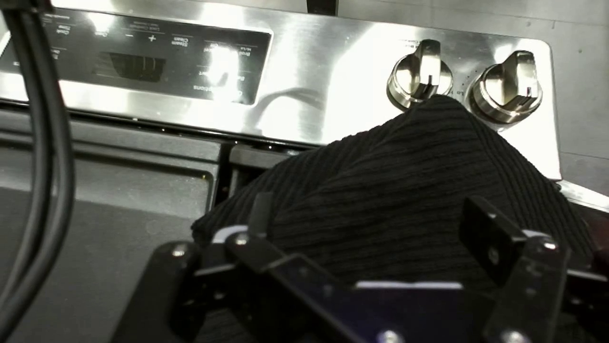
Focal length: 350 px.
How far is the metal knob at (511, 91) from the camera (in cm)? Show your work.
True span ≈ 4.9 cm
Edge pixels: (495, 65), (526, 116)
Span in the image = √((526 − 495)² + (116 − 65)²) = 60 px
Distance from the camera = focal length × true span ÷ span in the image = 350 × 4.9 ÷ 60 = 28.6 cm
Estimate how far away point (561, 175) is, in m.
0.293
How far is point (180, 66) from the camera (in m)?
0.320
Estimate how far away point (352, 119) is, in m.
0.299
